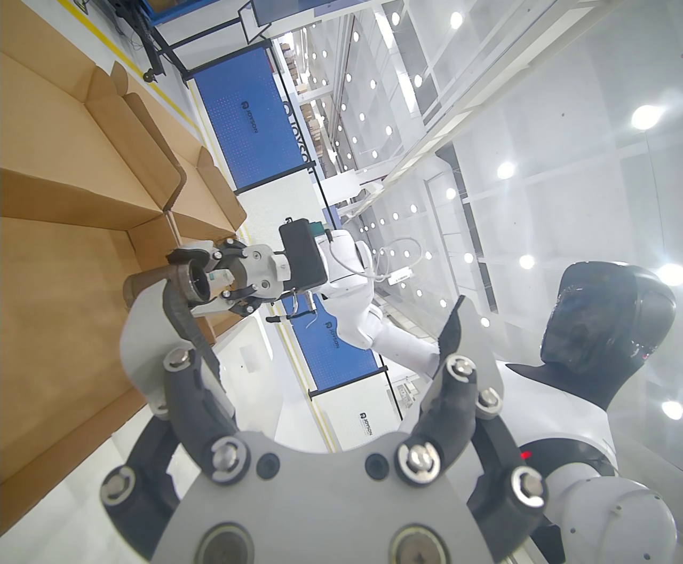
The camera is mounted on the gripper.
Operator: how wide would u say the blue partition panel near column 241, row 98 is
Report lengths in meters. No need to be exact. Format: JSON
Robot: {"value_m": 1.15}
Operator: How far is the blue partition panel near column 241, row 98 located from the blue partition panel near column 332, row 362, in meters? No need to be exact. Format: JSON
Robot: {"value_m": 4.28}
